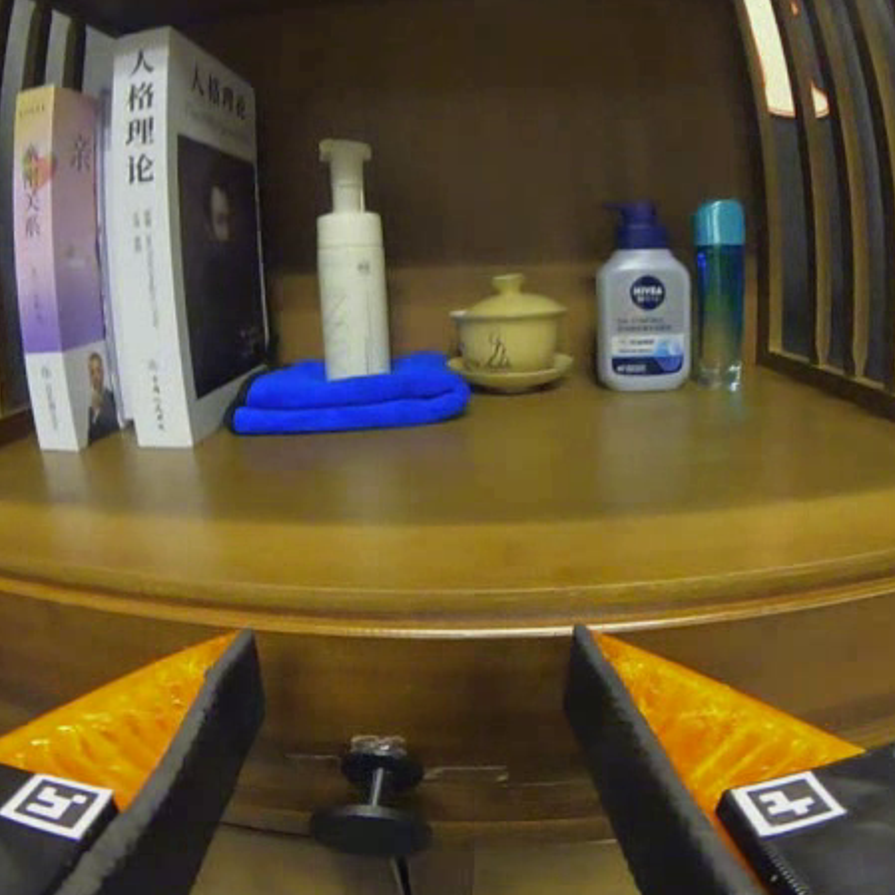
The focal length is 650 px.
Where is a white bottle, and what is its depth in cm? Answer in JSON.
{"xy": [343, 232], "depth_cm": 39.7}
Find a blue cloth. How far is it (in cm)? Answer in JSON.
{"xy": [415, 395], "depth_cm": 36.1}
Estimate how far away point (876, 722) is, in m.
0.156
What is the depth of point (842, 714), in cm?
15.7
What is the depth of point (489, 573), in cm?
18.6
